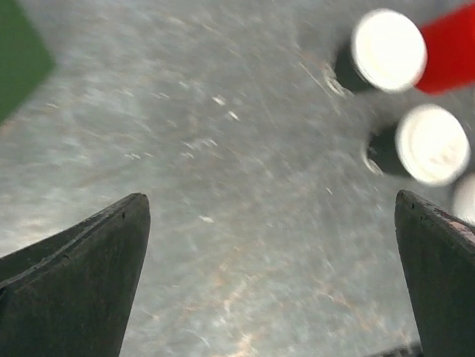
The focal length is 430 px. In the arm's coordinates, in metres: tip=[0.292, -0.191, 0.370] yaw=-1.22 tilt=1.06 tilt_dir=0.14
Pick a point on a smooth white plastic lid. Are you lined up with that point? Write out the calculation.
Smooth white plastic lid: pixel (389, 44)
Spot straight below the gripper: (160, 207)
Error right in the image ≈ 0.231 m
Error up in the image ≈ 0.177 m
Image right, in the arm's axes = (cos(yaw), sin(yaw)) = (cos(-1.22), sin(-1.22)) = (0.344, -0.939)
Image up, in the arm's axes = (-sin(yaw), cos(yaw)) = (0.939, 0.344)
Move = error right * image right + error up * image up = 0.231 * (0.344, -0.939) + 0.177 * (0.939, 0.344) = (0.246, -0.156) m
New position = tip + move = (0.292, -0.191) + (0.246, -0.156) = (0.538, -0.347) m
Length of the move = sqrt(0.246^2 + (-0.156)^2) = 0.291 m
Lined up (within 0.02 m)? 0.291 >= 0.02, so no
